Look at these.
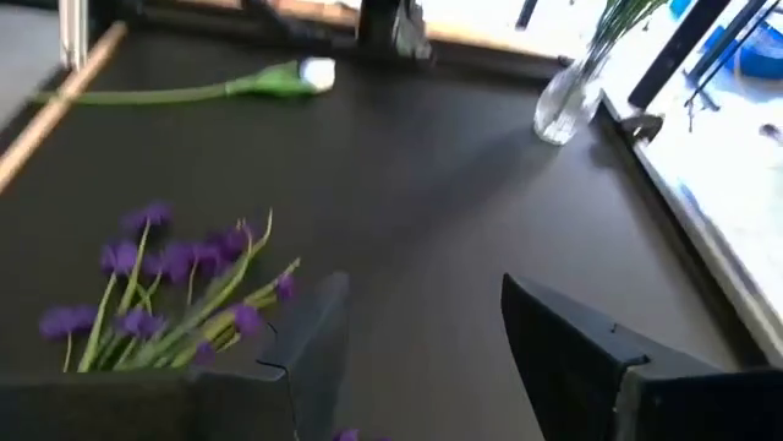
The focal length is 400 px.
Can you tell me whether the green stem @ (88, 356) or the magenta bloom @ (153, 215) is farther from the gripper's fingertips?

The magenta bloom

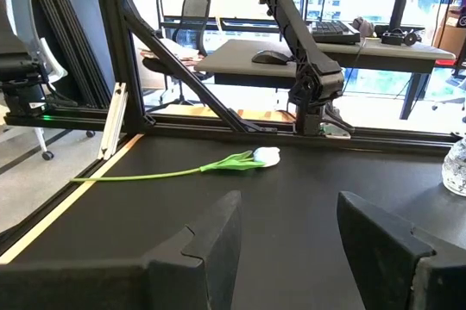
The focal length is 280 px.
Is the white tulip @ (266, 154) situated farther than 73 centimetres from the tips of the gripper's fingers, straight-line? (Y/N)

N

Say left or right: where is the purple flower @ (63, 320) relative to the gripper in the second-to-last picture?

Left

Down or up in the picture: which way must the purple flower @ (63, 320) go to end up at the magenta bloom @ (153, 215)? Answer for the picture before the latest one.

Up

